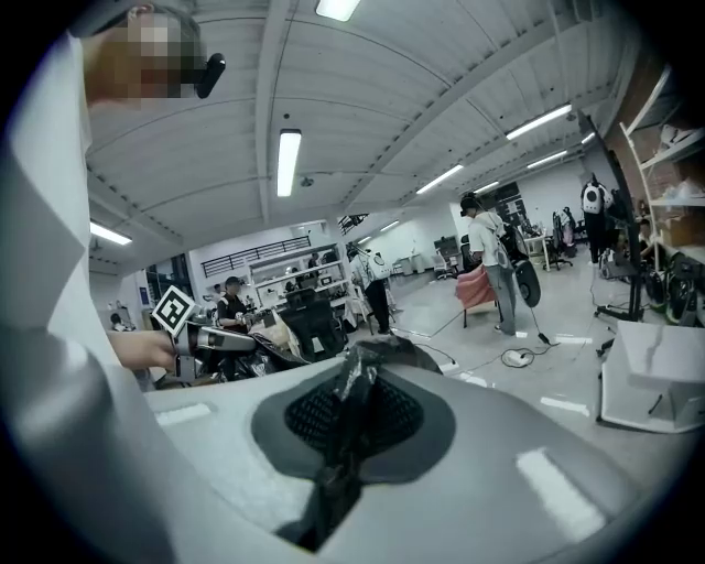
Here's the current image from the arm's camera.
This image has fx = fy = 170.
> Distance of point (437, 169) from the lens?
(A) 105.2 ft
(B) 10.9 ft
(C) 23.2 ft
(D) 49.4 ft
B
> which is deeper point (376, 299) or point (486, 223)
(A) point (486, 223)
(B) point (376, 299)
B
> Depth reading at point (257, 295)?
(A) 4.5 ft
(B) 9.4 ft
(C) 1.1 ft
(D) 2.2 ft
B
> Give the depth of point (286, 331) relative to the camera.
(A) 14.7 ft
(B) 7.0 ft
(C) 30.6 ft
B
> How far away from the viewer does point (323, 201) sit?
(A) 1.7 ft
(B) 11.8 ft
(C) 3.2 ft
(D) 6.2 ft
B
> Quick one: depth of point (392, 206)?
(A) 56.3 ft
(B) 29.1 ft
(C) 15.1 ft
C
